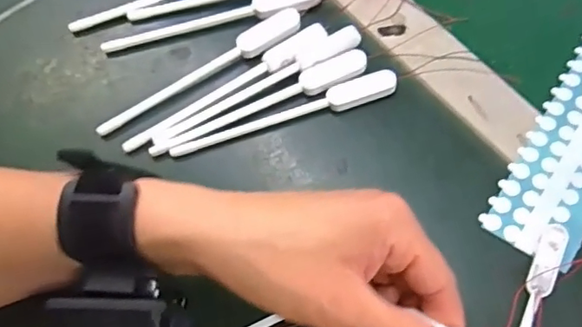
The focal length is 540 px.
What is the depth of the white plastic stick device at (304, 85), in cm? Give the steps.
Edges: (170, 155), (366, 54)
Actual size ≈ 13.8 cm
Apparent size = √((366 − 170)² + (155 − 54)²) = 220 px
Depth = focal length × actual size ÷ apparent size = 540 × 13.8 ÷ 220 = 33.9 cm
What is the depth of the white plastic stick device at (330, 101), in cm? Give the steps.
Edges: (169, 155), (396, 79)
Actual size ≈ 15.0 cm
Apparent size = √((396 − 169)² + (155 − 79)²) = 239 px
Depth = focal length × actual size ÷ apparent size = 540 × 15.0 ÷ 239 = 33.9 cm
